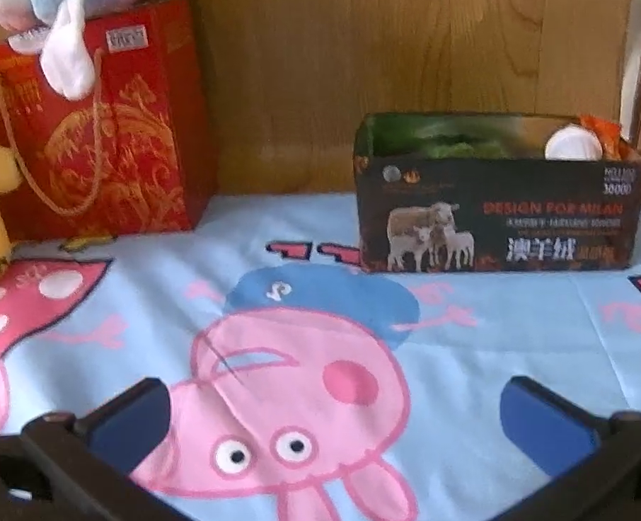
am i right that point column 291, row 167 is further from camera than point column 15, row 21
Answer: yep
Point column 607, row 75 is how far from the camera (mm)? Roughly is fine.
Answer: ~444 mm
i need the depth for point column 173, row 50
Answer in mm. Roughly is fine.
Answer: ~396 mm
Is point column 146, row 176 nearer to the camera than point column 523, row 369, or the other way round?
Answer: point column 523, row 369
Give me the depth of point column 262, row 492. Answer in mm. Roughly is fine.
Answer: ~222 mm
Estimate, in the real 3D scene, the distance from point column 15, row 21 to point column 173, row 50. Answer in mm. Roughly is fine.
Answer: ~158 mm
